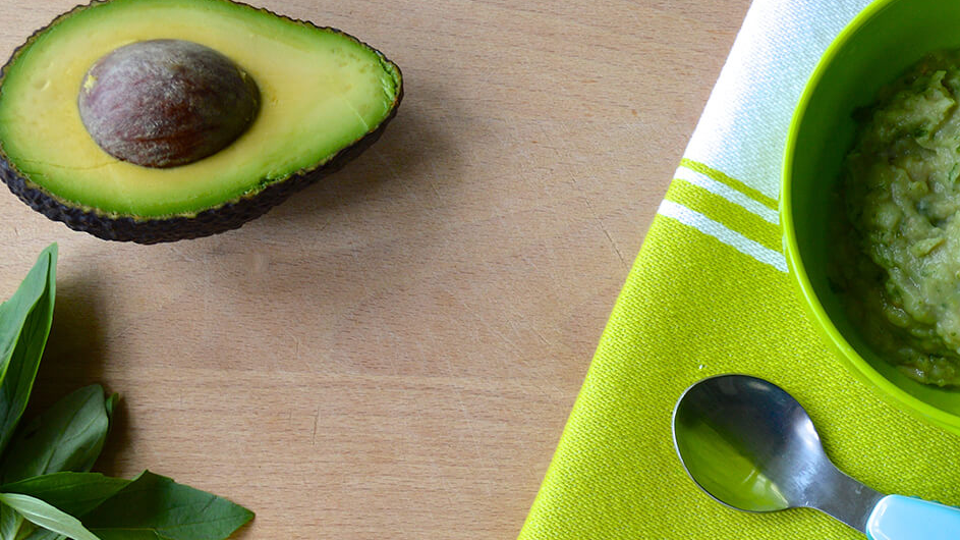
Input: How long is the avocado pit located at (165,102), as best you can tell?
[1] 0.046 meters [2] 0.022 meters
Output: 1
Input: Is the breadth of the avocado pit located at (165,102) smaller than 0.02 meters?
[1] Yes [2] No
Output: 2
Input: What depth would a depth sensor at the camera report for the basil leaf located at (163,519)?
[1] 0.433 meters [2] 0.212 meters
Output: 1
